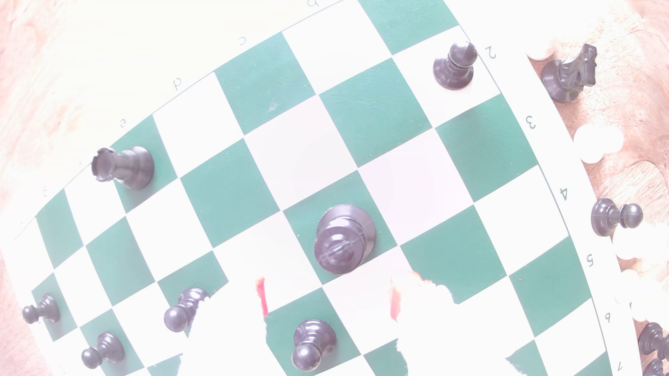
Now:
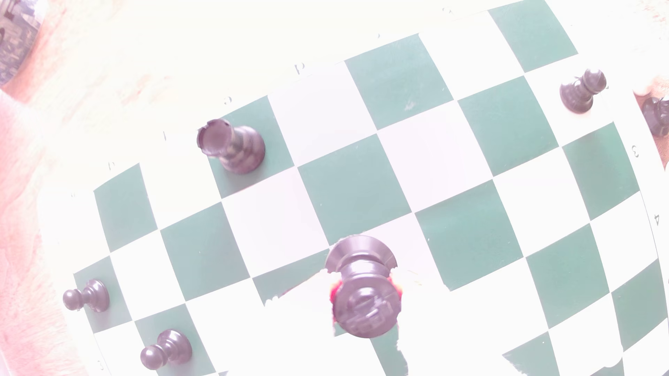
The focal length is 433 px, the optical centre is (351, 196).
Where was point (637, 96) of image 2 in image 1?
[534, 61]
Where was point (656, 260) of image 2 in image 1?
[568, 238]
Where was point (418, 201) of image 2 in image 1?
[284, 199]
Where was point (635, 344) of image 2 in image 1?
[552, 326]
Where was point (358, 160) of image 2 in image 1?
[229, 166]
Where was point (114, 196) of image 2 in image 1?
[50, 220]
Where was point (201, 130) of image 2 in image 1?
[94, 158]
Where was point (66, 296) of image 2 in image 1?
[24, 311]
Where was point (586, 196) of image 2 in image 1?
[468, 176]
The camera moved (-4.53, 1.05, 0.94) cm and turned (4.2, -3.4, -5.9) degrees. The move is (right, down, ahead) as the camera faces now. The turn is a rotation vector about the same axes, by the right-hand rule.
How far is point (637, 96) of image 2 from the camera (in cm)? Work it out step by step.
In image 1: (534, 61)
Lens distortion: too large to triangulate
Depth by eye: about 16.9 cm
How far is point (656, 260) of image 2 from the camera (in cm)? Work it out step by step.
In image 1: (568, 238)
Lens distortion: too large to triangulate
Depth by eye: about 16.1 cm
